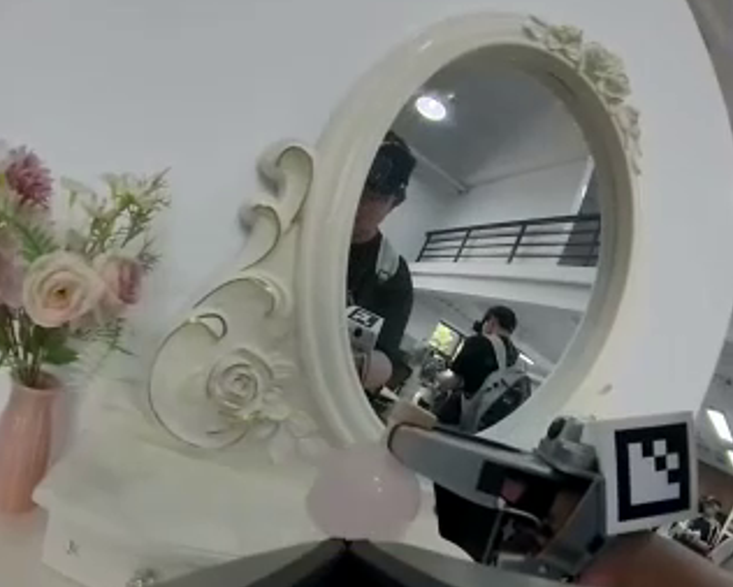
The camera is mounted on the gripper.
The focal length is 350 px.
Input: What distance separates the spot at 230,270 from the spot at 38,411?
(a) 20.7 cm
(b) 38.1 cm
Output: (a)
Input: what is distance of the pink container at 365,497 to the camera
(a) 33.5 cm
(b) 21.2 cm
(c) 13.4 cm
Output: (b)
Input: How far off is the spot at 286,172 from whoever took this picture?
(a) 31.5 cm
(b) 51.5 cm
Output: (a)
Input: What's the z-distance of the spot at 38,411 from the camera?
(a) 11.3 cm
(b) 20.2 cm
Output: (b)
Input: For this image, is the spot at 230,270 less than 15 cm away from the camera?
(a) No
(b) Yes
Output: (a)
